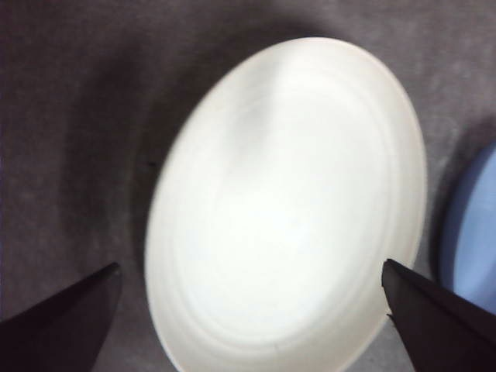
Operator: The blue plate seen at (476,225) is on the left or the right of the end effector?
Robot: right
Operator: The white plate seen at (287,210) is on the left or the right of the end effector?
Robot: right
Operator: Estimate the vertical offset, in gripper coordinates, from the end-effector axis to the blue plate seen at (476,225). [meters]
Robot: 0.091m down
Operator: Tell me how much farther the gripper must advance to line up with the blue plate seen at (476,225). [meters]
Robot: 0.214m
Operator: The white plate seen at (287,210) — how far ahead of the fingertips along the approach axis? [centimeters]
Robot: 9.4cm
